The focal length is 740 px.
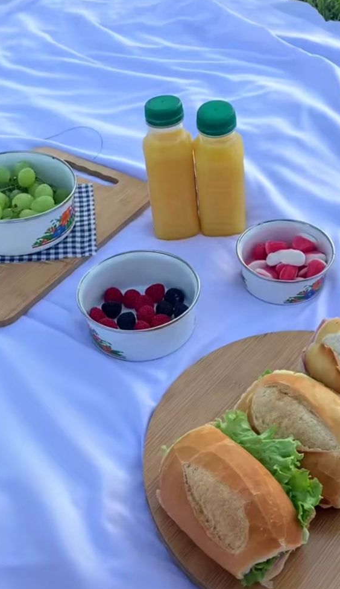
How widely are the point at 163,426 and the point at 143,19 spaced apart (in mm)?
990

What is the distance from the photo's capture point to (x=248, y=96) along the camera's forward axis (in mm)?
1159

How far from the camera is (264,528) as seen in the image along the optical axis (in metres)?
0.50

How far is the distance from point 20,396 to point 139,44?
83 centimetres

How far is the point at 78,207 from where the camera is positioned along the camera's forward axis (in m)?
0.95

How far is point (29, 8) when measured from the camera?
4.98 feet

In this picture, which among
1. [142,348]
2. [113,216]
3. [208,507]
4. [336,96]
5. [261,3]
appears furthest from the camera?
[261,3]

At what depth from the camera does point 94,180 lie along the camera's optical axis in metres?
1.03

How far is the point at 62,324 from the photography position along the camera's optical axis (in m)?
0.80

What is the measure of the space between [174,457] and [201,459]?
1.2 inches

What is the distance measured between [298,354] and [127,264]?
21 centimetres

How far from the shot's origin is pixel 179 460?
55 centimetres

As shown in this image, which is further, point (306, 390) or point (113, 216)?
point (113, 216)

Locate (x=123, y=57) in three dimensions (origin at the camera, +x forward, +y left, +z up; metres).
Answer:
(1.32, 0.08, 0.42)

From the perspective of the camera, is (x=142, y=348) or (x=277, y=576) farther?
(x=142, y=348)

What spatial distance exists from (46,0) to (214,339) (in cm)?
104

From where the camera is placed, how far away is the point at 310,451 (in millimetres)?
543

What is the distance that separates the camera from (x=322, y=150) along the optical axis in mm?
1031

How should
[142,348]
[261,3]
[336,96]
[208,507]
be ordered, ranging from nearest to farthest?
[208,507]
[142,348]
[336,96]
[261,3]

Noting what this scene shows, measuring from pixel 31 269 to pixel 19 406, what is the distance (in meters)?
0.19

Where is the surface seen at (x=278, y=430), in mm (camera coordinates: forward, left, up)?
(559, -82, -103)

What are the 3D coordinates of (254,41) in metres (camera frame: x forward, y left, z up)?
(1.29, -0.15, 0.44)
